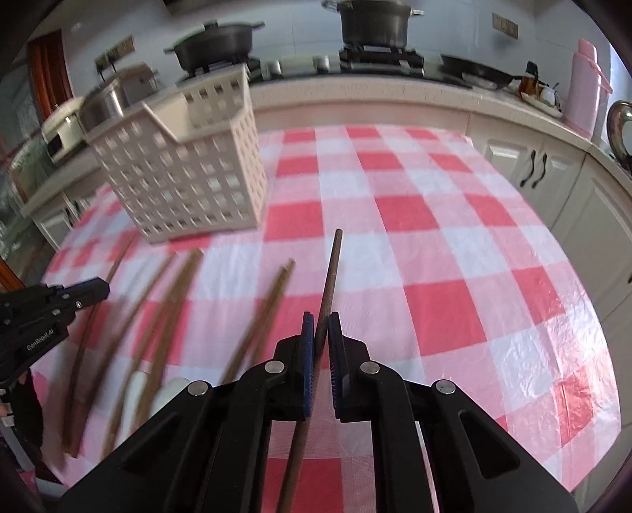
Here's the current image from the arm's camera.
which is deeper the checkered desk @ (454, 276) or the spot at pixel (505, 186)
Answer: spot at pixel (505, 186)
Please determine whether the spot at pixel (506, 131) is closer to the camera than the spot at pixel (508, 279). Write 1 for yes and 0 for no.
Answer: 0
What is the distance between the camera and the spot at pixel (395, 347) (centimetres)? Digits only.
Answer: 14.8
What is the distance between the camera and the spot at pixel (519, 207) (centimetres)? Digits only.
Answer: 23.3
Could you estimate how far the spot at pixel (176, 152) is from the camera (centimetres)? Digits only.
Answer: 15.7
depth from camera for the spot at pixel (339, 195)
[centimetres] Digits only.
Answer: 25.8
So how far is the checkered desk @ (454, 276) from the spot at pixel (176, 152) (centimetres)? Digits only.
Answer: 24.7
